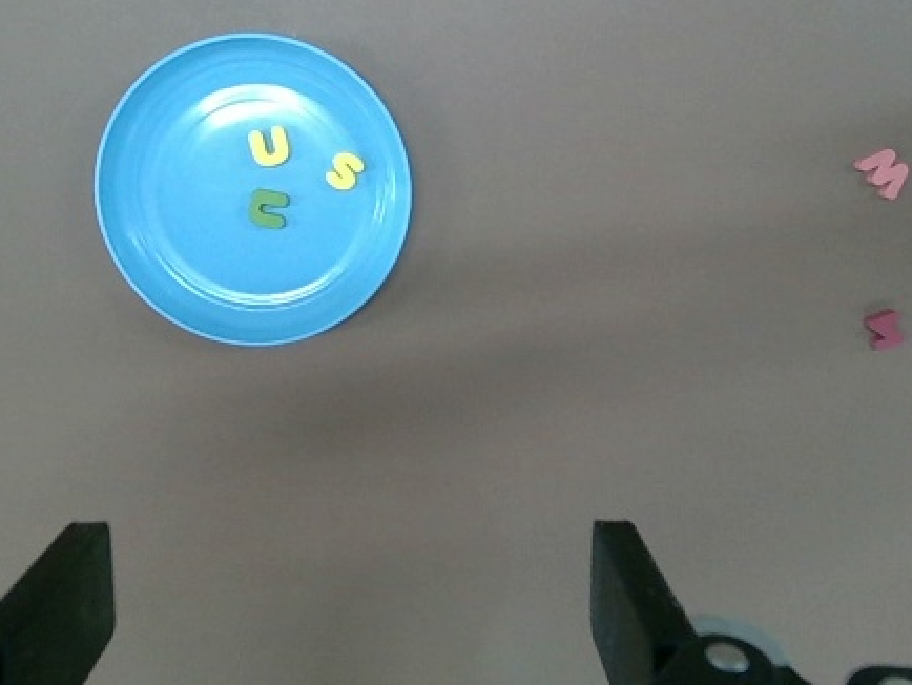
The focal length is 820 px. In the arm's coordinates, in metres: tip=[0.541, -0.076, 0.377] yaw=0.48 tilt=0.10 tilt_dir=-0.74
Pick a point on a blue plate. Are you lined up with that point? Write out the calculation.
Blue plate: pixel (253, 164)
Spot straight below the gripper: (370, 224)
Error right in the picture ≈ -0.075 m
Error up in the picture ≈ 0.040 m
Picture right, in the arm's axes = (cos(yaw), sin(yaw)) = (cos(0.48), sin(0.48)) = (0.887, 0.462)
Picture up, in the arm's axes = (-sin(yaw), cos(yaw)) = (-0.462, 0.887)
Move = error right * picture right + error up * picture up = -0.075 * (0.887, 0.462) + 0.040 * (-0.462, 0.887) = (-0.085, 0.001) m
Goal = tip + move = (0.541, -0.076) + (-0.085, 0.001) = (0.456, -0.075) m
Distance to move = sqrt((-0.085)^2 + 0.001^2) = 0.085 m
Lined up (within 0.02 m)? 0.085 >= 0.02, so no
